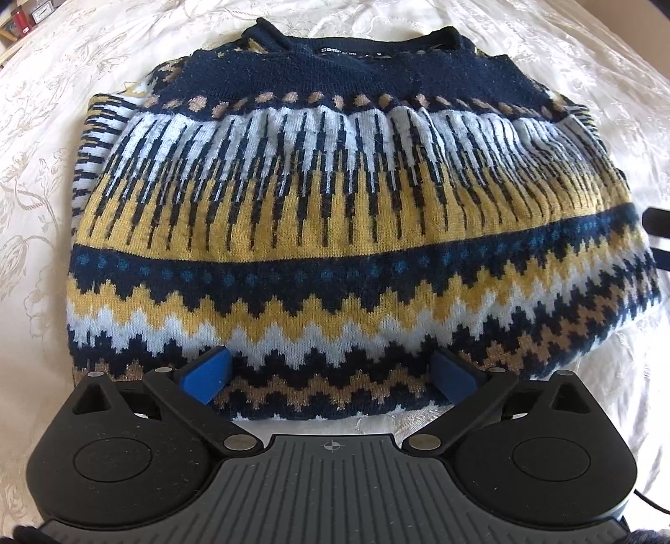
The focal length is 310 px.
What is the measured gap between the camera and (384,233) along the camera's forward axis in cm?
14.1

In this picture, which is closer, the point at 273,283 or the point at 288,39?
the point at 273,283

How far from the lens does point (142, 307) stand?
126 millimetres

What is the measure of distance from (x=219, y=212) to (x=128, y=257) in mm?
52

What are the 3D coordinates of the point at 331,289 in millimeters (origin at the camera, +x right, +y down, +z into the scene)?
(0, 4, 132)

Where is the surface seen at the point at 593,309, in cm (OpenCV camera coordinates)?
(14.8, 1.6, 12.9)

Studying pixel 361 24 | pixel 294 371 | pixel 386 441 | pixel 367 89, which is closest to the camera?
pixel 386 441

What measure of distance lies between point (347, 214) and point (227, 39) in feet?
0.69

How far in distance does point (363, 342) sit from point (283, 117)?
13.0cm

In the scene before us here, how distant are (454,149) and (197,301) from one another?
0.523ft

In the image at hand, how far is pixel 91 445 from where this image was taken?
0.05m

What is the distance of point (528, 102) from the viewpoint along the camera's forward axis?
0.19 meters

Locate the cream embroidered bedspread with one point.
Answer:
[50,138]

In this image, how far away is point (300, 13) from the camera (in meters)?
0.22

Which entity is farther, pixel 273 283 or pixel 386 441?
pixel 273 283

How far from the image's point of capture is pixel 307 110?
162 mm

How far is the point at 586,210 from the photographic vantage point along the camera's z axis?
146mm

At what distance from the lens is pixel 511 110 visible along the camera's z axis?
18.0 centimetres
